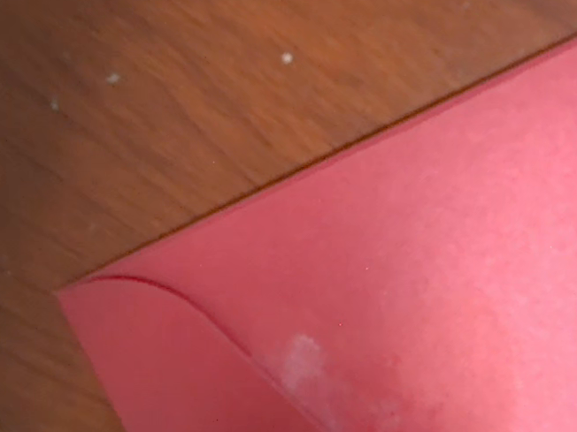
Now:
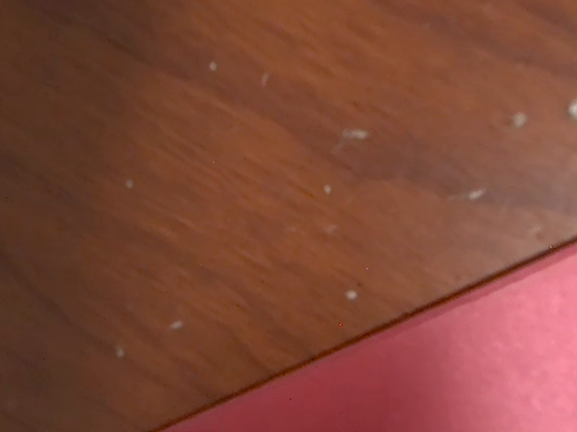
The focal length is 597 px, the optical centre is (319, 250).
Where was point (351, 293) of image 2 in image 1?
[287, 56]
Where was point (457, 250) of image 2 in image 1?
[390, 19]
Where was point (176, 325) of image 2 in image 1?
[112, 78]
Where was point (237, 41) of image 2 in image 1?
out of view
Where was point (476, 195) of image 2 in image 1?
out of view
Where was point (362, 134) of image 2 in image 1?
out of view
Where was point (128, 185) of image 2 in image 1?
out of view
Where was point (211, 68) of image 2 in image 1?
out of view
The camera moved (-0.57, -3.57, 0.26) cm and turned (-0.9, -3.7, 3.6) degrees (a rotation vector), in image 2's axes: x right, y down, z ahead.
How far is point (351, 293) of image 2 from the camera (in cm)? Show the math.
In image 1: (287, 56)
Lens distortion: small, but non-square pixels can throw off triangulation
Estimated depth ≈ 9.0 cm
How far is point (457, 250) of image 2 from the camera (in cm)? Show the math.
In image 1: (390, 19)
Lens distortion: small, but non-square pixels can throw off triangulation
Estimated depth ≈ 8.8 cm
